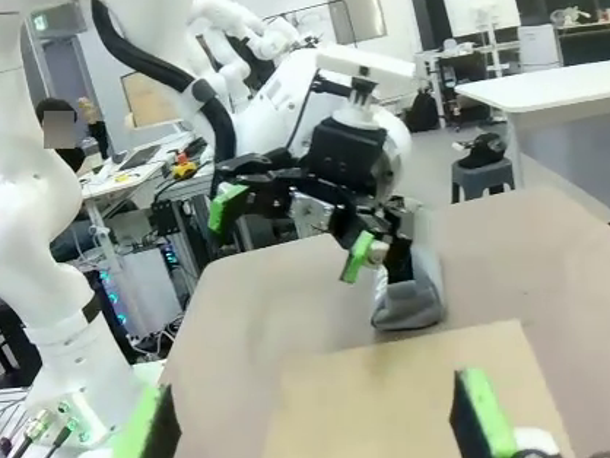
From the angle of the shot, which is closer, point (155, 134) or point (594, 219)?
point (594, 219)

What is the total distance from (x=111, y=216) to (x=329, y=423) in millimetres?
2251

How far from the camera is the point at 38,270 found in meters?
0.576

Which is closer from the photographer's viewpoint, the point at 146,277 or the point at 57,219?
the point at 57,219

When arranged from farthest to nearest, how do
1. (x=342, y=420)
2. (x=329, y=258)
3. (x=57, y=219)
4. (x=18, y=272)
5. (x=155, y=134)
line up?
(x=155, y=134), (x=329, y=258), (x=57, y=219), (x=18, y=272), (x=342, y=420)

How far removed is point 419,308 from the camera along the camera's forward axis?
1.726 feet

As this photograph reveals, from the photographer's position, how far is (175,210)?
2196 millimetres

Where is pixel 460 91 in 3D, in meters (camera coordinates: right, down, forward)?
(0.558, -0.494, 1.791)

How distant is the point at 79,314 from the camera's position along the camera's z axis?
650 millimetres

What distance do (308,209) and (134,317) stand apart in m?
2.038

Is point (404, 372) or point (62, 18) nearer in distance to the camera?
point (404, 372)

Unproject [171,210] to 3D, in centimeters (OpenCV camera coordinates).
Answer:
(-57.2, -7.9, 220.7)

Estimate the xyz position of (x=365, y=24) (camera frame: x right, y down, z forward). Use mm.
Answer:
(677, -2262, 5497)

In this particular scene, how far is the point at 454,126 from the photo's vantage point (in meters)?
4.401

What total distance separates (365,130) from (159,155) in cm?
220.5

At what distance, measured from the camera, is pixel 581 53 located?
5.572 meters

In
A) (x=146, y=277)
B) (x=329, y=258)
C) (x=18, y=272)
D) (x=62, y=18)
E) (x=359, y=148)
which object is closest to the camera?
(x=359, y=148)

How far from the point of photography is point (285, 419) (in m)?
0.345

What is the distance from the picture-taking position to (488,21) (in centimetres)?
419.6

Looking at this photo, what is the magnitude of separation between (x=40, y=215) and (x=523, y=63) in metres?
4.570

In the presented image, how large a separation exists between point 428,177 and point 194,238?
177.4 cm

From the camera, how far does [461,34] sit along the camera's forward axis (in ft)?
13.869

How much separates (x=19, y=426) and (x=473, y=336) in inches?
29.94
